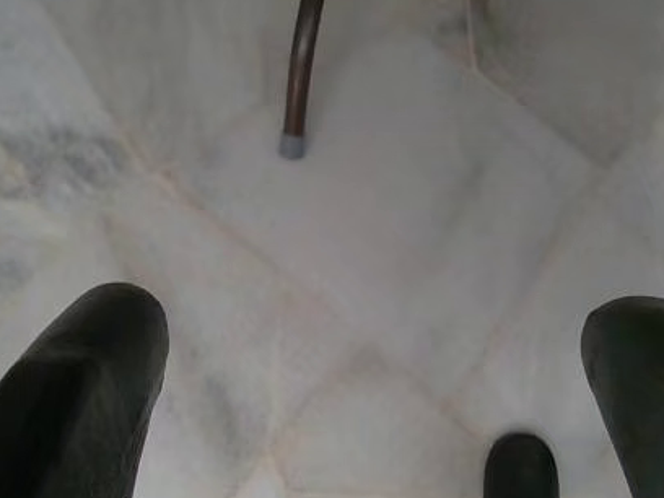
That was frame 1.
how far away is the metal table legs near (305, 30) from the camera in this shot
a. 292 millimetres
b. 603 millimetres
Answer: b. 603 millimetres
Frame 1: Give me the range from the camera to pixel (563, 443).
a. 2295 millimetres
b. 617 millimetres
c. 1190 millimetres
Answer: b. 617 millimetres
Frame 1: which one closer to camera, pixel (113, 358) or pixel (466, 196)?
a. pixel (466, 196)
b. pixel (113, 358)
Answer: b. pixel (113, 358)
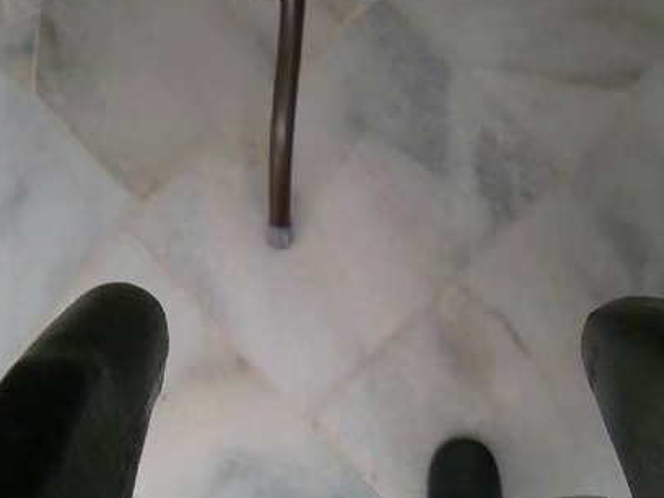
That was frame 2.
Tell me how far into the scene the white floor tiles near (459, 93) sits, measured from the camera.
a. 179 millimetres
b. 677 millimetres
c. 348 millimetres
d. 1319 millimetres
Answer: b. 677 millimetres
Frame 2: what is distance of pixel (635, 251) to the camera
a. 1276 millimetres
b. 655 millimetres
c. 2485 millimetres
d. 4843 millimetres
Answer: b. 655 millimetres
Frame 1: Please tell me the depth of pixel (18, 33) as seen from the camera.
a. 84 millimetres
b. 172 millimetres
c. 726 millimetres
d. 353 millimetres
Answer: c. 726 millimetres
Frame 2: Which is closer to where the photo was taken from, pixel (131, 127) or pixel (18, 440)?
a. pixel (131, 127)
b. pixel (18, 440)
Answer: b. pixel (18, 440)
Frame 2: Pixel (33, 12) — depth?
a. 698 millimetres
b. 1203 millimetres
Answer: a. 698 millimetres
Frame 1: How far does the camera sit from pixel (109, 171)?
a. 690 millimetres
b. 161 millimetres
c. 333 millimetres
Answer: a. 690 millimetres
